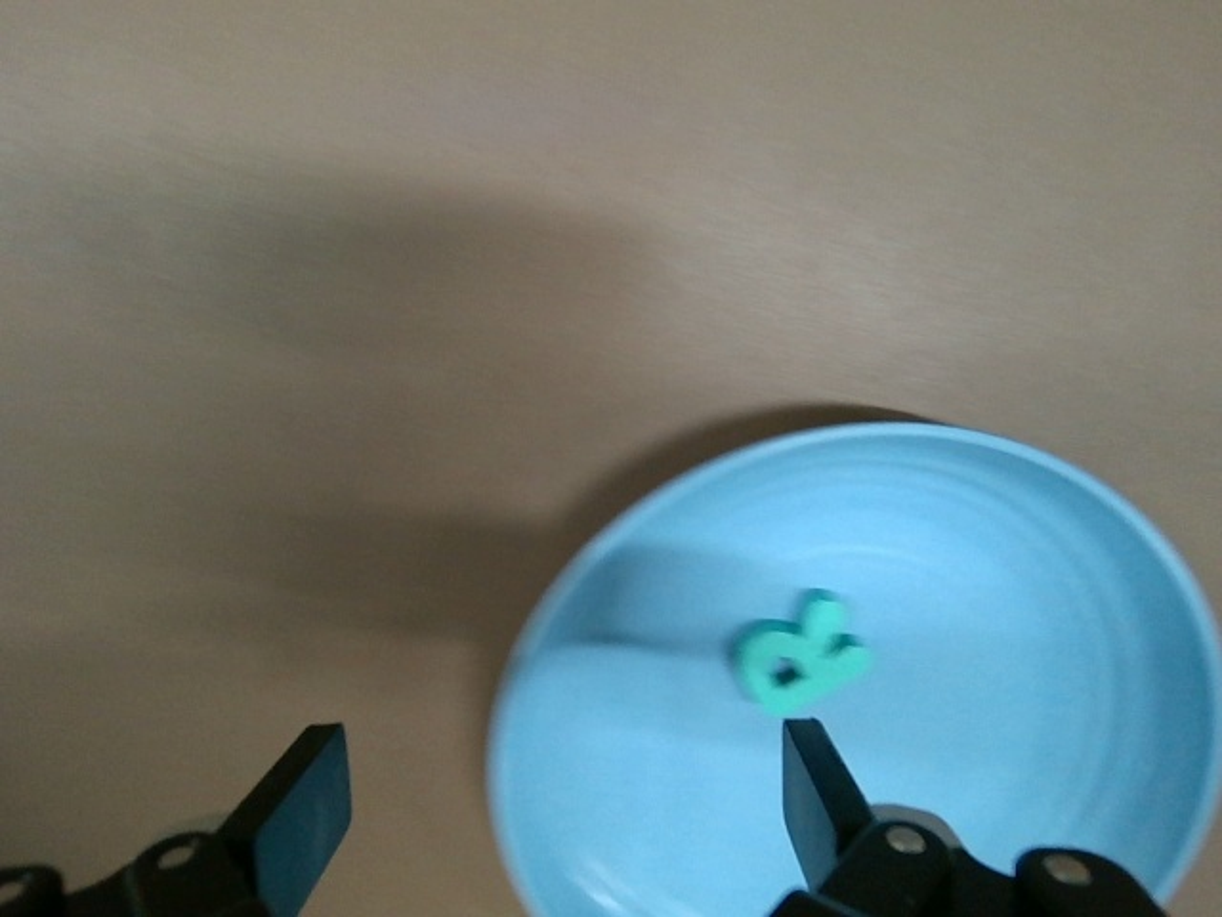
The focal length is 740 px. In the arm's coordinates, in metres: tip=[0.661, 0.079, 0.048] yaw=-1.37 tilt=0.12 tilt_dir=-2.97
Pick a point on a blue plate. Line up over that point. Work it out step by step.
Blue plate: pixel (1032, 554)
Going straight down, the gripper lands at: (574, 652)
Error right in the picture: about 0.126 m
Error up in the picture: about 0.023 m
Picture right, in the arm's axes = (cos(yaw), sin(yaw)) = (cos(-1.37), sin(-1.37)) = (0.199, -0.980)
Picture up, in the arm's axes = (-sin(yaw), cos(yaw)) = (0.980, 0.199)
Move = error right * picture right + error up * picture up = 0.126 * (0.199, -0.980) + 0.023 * (0.980, 0.199) = (0.048, -0.119) m
New position = tip + move = (0.661, 0.079) + (0.048, -0.119) = (0.709, -0.040) m
Distance to move = sqrt(0.048^2 + (-0.119)^2) = 0.128 m
Lined up before moving (within 0.02 m)? 0.128 >= 0.02, so no
